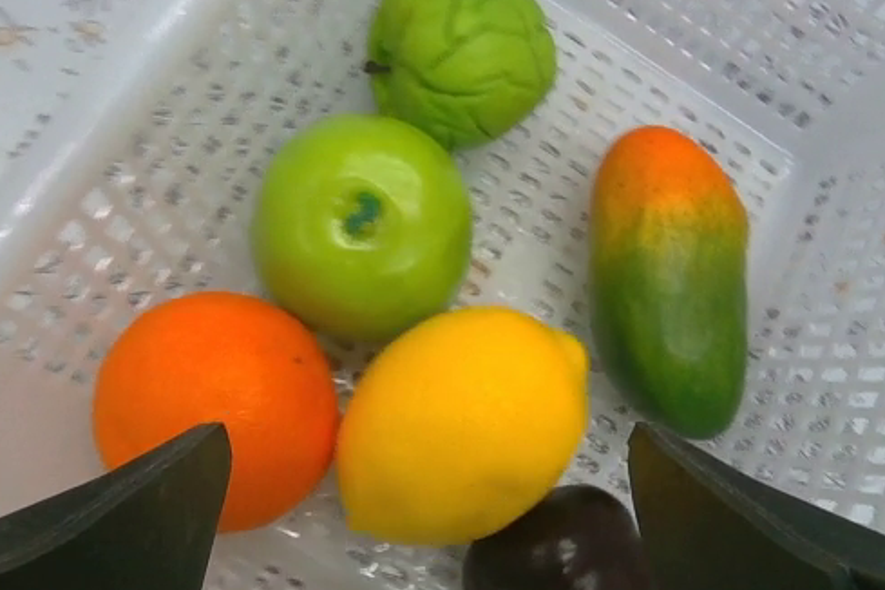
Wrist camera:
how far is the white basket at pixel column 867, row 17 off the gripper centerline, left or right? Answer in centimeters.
17.6 cm right
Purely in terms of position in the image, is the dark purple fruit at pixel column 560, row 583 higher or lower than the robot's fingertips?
lower
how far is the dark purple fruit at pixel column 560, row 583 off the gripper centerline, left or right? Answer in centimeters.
4.0 cm right
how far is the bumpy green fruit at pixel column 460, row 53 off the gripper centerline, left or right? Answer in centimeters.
1.0 cm right
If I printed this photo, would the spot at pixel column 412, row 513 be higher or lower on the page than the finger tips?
lower
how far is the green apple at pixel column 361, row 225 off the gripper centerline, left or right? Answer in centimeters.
2.0 cm left
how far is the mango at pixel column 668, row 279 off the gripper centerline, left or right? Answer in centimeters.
8.2 cm right
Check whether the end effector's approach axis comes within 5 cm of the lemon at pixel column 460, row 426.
yes
